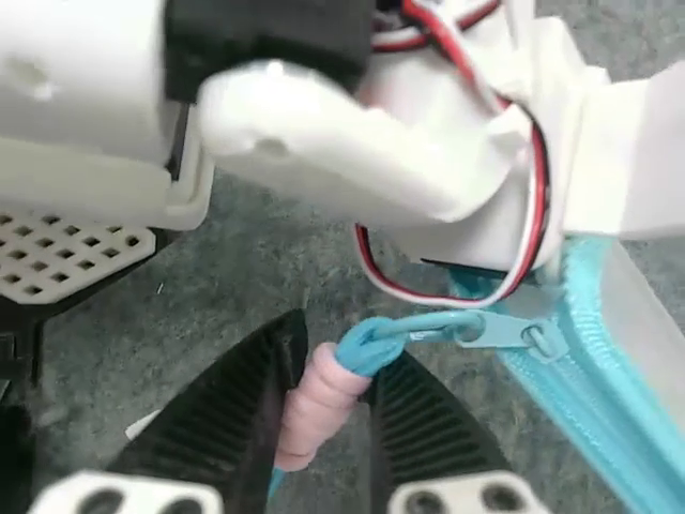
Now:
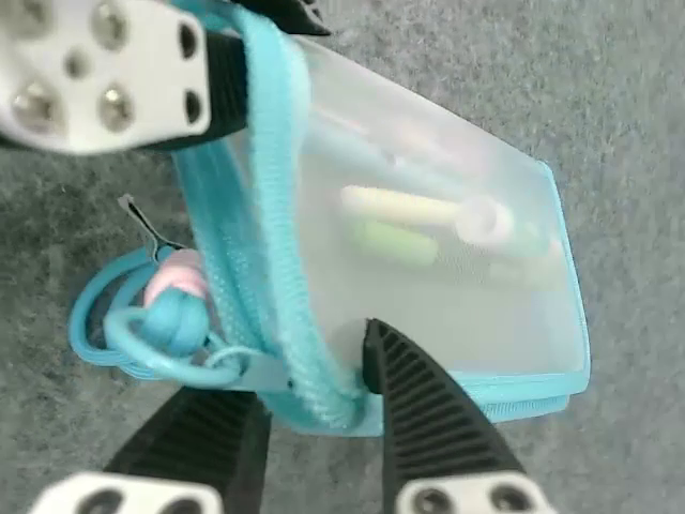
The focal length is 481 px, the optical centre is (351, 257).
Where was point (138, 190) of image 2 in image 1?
[407, 279]
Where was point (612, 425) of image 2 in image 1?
out of view
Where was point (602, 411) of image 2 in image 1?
out of view
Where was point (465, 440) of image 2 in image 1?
on the gripper
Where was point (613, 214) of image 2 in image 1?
out of view
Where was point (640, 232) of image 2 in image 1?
out of view
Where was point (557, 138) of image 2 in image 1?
out of view
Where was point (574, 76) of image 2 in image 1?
out of view
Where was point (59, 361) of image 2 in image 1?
hidden
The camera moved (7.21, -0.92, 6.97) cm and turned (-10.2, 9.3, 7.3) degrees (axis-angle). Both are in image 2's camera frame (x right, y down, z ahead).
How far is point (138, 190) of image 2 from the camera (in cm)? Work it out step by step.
In image 1: (407, 279)
Lens distortion: small
Without the rotation = (407, 279) rotated by (10.2, -9.3, -7.3) degrees = (326, 191)
Disparity in x = 326 − 138 = 188 px
Pixels from centre = 326 − 351 = -25 px
Depth = (focal length × move right − pixels from centre × move ahead) ÷ disparity = (481 × 7.21 − (-25) × 6.97) ÷ 188 = (3468.01 − (-174.25)) ÷ 188 = 3642.26 ÷ 188 = 19.4 cm
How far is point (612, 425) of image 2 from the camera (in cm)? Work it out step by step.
In image 1: out of view, so can't triangulate
Estimated depth ≈ 36.6 cm
